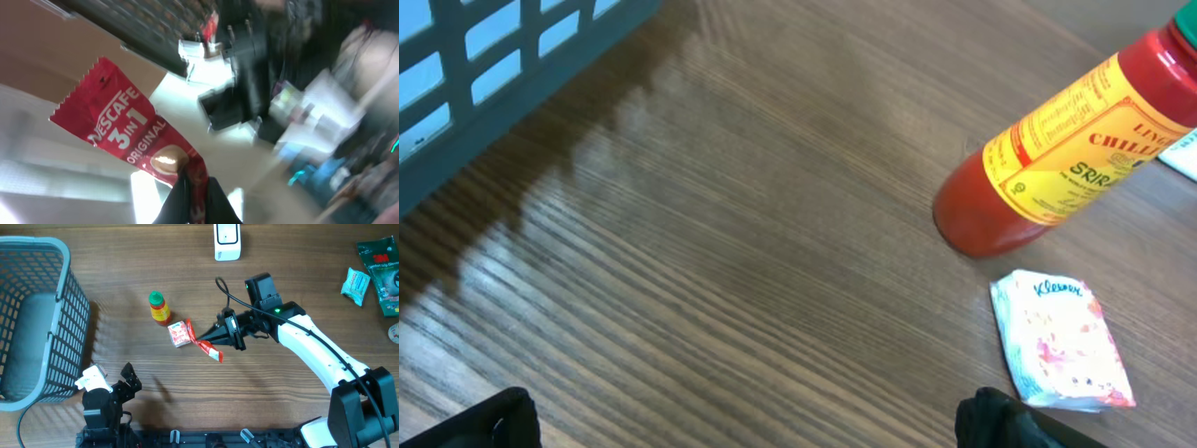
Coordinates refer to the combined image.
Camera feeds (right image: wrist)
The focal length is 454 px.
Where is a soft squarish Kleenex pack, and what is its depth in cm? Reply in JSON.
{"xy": [1061, 343], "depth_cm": 24.0}
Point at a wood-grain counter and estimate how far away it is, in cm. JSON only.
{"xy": [727, 251], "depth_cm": 22.9}
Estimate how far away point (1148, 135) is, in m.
0.193
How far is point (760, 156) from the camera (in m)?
0.266
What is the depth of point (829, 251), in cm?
25.0
